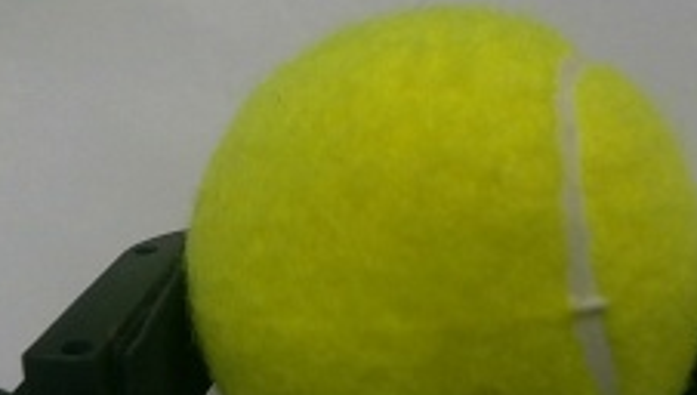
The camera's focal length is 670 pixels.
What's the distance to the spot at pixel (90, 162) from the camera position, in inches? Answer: 5.9 in
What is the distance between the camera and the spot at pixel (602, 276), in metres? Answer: 0.054 m
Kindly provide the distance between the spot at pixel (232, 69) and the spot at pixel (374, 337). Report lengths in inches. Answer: 4.7 in
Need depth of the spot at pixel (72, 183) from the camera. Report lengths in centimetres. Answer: 14.6 cm
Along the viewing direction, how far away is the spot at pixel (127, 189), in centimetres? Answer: 14.4 cm
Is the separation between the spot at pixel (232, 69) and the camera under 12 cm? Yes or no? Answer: No
